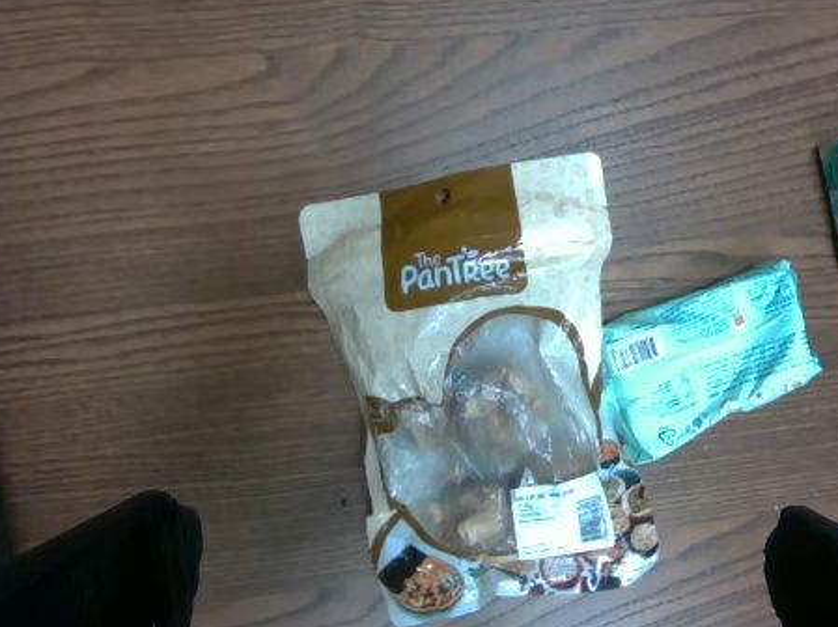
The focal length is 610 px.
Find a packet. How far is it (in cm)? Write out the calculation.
Pixel: (708, 353)
Edges: (606, 399), (803, 328)
Apparent size = √((803 − 606)² + (399 − 328)²) = 209 px
Real size ≈ 10.7 cm
Distance = focal length × real size ÷ apparent size = 610 × 10.7 ÷ 209 = 31.2 cm
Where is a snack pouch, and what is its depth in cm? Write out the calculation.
Pixel: (454, 260)
Edges: (446, 175), (523, 594)
Apparent size = √((523 − 446)² + (594 − 175)²) = 426 px
Real size ≈ 21.5 cm
Distance = focal length × real size ÷ apparent size = 610 × 21.5 ÷ 426 = 30.8 cm
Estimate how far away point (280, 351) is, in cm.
31.9
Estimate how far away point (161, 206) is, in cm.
30.7
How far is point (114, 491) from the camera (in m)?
0.314
